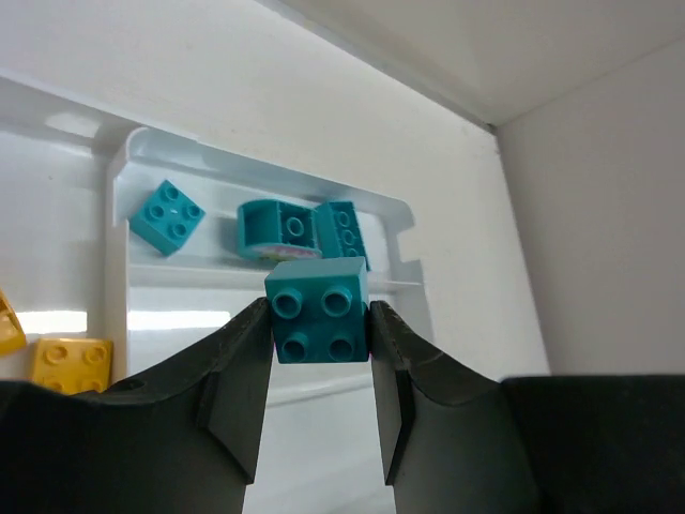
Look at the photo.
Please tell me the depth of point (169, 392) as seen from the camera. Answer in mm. Roughly 70 millimeters.
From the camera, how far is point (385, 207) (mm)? Maybe 403 millimeters.
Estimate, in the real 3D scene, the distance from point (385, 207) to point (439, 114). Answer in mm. Around 257 millimeters.
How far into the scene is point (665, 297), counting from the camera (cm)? Roughly 56.8 centimeters.
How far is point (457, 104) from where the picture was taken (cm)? It's about 63.8 centimeters away.
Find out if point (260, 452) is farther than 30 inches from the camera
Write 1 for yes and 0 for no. 0
